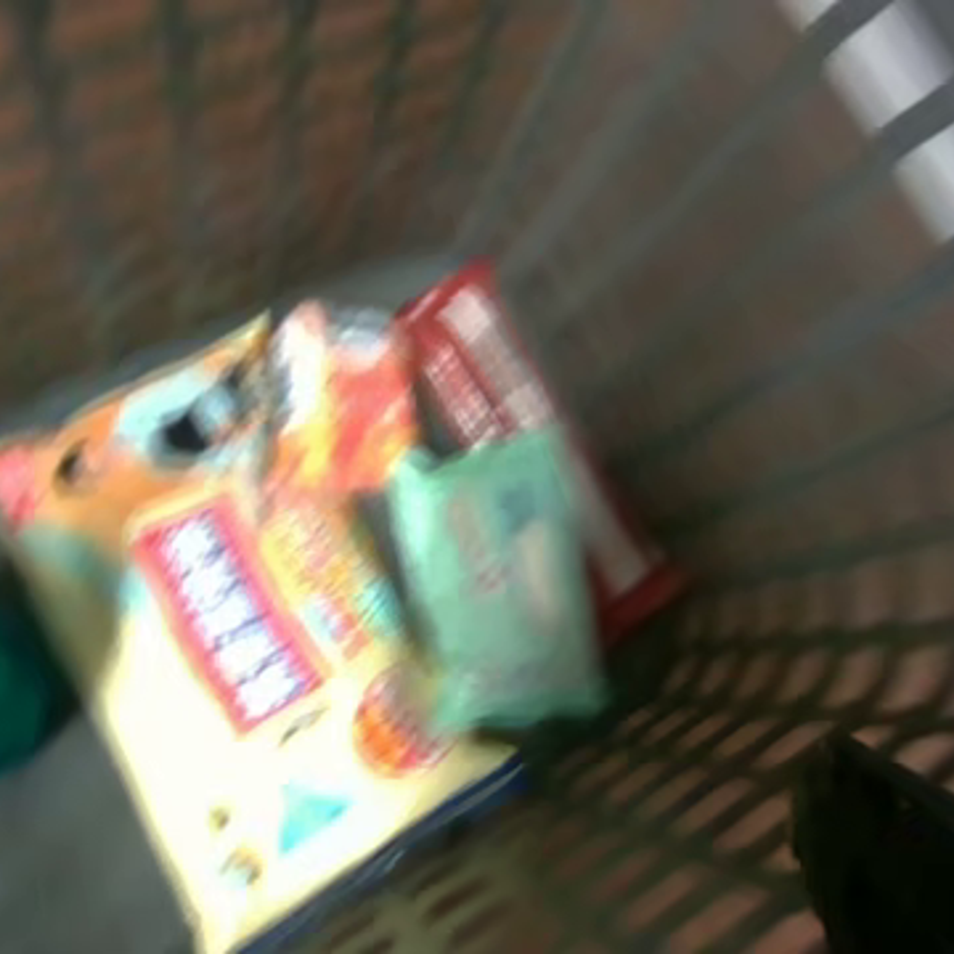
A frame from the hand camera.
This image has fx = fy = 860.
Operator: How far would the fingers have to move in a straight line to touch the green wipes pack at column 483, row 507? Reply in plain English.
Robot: Straight-line range from the fingertips to the green wipes pack at column 483, row 507: 0.264 m.
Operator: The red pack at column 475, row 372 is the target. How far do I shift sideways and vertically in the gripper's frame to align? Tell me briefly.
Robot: You'd move 0.043 m right and 0.056 m down.
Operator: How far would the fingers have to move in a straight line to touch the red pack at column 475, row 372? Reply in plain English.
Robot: Straight-line range from the fingertips to the red pack at column 475, row 372: 0.309 m.
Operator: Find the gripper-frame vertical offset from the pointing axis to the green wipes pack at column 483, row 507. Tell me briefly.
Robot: It's 0.095 m down in the gripper's frame.
